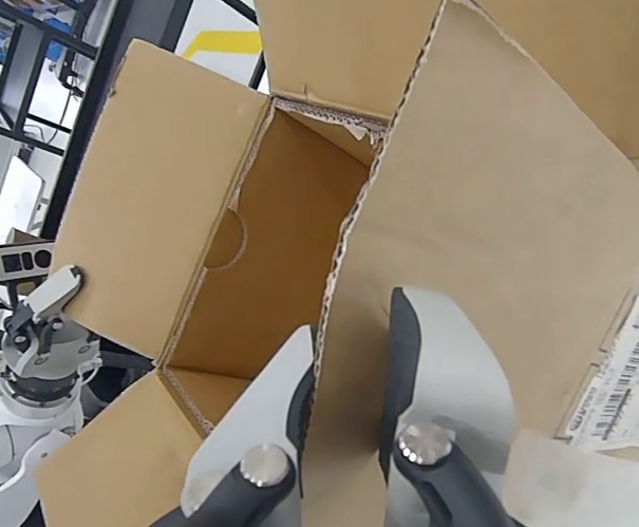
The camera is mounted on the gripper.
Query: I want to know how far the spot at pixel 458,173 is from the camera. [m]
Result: Close to 0.120 m.
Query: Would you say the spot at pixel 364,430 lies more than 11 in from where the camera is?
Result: No.
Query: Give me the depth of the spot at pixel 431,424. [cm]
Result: About 7.7 cm from the camera.
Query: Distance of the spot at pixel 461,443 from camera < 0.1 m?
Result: Yes.
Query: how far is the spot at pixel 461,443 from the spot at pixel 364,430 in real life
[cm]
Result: Roughly 4.0 cm in a straight line.
